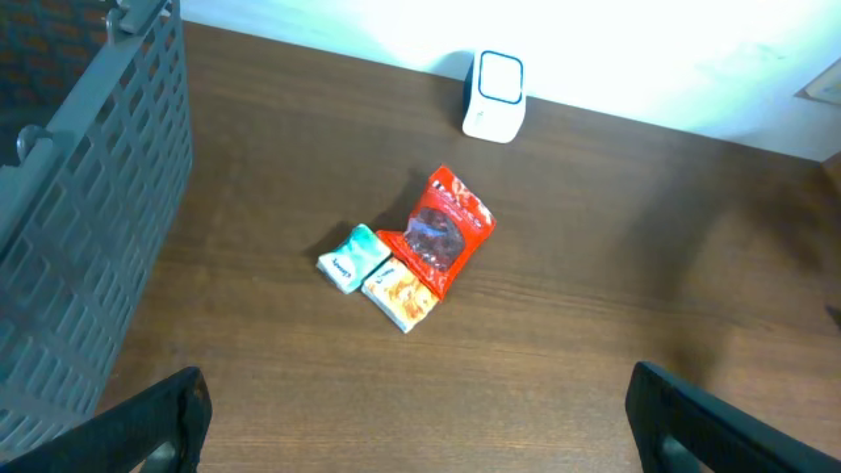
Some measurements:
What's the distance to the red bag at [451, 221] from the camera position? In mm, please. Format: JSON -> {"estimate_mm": 545}
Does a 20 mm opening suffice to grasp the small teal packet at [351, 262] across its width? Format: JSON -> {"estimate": false}
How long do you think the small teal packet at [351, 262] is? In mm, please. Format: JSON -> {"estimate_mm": 73}
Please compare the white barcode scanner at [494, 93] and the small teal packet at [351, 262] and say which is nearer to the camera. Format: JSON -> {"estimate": "small teal packet"}
